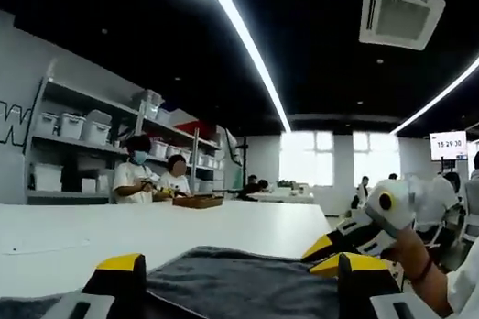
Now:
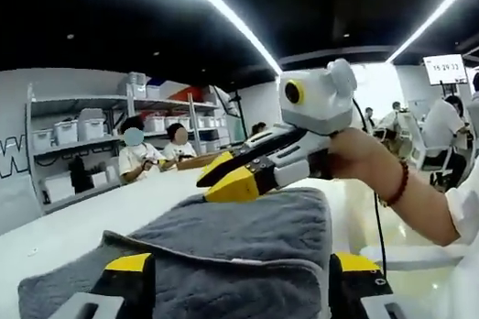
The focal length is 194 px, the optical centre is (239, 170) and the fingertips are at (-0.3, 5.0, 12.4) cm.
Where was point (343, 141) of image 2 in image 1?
[401, 239]
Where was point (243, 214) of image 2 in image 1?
[266, 280]
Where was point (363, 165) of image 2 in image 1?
[405, 253]
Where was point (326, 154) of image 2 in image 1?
[390, 249]
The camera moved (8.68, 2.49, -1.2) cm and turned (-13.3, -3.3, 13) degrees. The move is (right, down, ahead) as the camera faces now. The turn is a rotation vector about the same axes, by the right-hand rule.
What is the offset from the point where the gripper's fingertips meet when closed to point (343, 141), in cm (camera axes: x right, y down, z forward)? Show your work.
Same point in image 1: (401, 239)
Lens distortion: too large to triangulate
Depth ~ 18.4 cm
Right of the camera ~ 11.1 cm
Down from the camera ~ -3.1 cm
From the fingertips = (right, down, depth) - fingertips = (11.1, -3.1, 18.4) - (-0.3, 5.0, 12.4) = (11.4, -8.1, 6.0) cm
Between the fingers? no
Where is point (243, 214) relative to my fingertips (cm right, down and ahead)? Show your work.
Same point in image 1: (266, 280)
Lens distortion: too large to triangulate
Depth ~ 33.4 cm
Right of the camera = (x - centre x) * depth / focal length = (243 - 239) * 33.4 / 194 = 0.7 cm
Down from the camera = (y - centre y) * depth / focal length = (214 - 170) * 33.4 / 194 = 7.6 cm
From the fingertips = (right, down, depth) - fingertips = (0.7, 7.6, 33.4) - (-0.3, 5.0, 12.4) = (1.0, 2.6, 21.0) cm
Between the fingers? no
